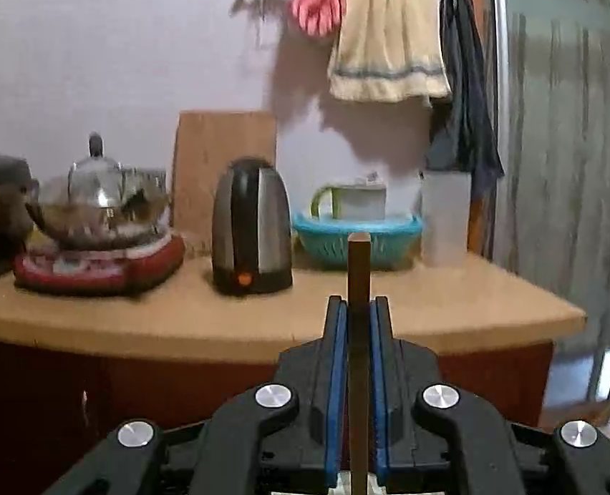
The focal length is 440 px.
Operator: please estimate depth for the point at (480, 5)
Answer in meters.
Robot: Depth: 1.026 meters.
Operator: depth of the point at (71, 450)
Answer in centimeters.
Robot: It's roughly 63.6 centimeters from the lens.
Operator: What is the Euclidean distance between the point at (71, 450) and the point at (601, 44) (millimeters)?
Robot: Close to 2086 millimeters.
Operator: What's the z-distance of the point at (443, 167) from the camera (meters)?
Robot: Maybe 1.053 meters.
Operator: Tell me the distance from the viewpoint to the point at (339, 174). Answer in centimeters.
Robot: About 114.1 centimeters.
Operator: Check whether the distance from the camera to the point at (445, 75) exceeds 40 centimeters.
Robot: Yes
